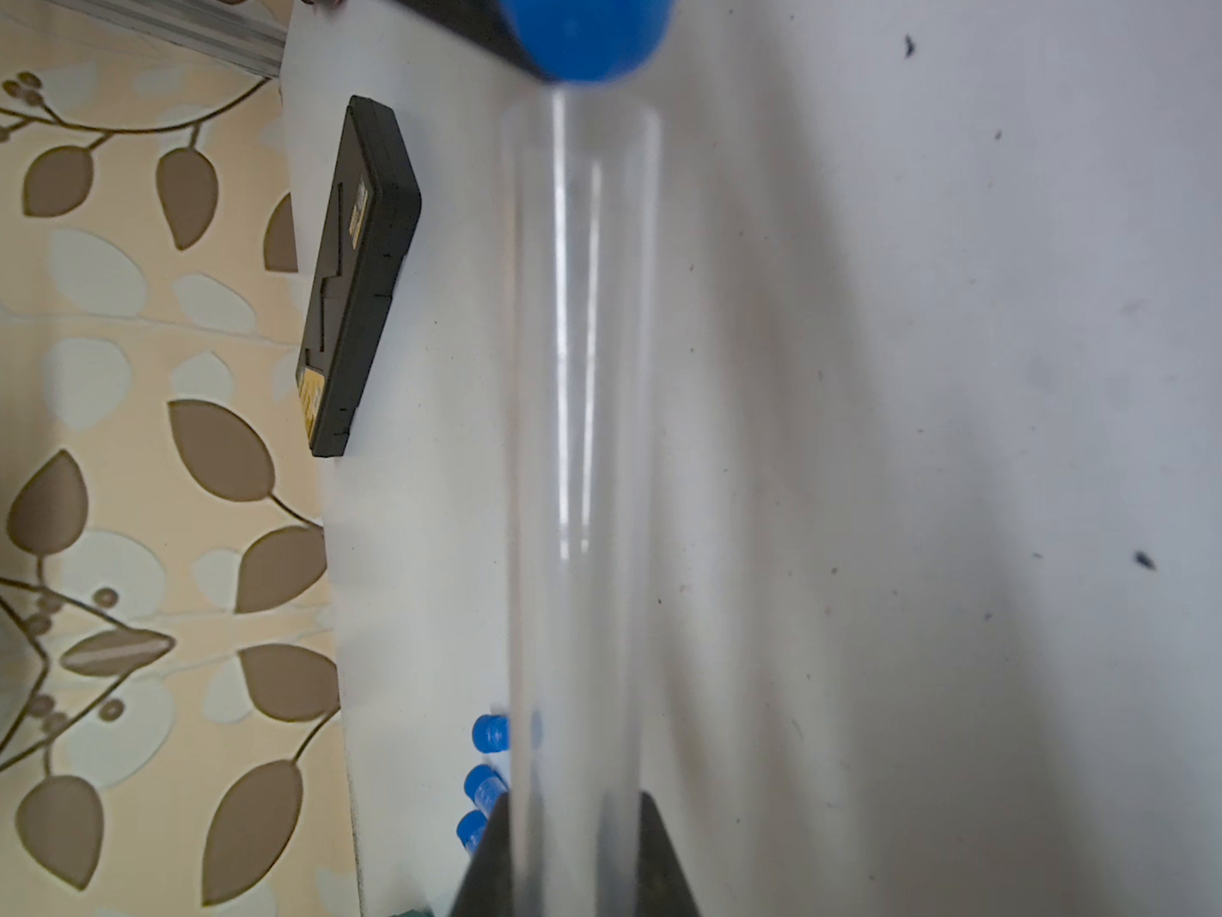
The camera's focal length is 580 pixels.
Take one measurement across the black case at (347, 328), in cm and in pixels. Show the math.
Actual size ≈ 25.0 cm
Edges: (321, 456), (393, 112)
Size in the image = sqrt((393 - 321)^2 + (456 - 112)^2) = 351 px
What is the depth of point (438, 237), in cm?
31.5
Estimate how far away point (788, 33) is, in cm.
13.8
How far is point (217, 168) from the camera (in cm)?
62.0
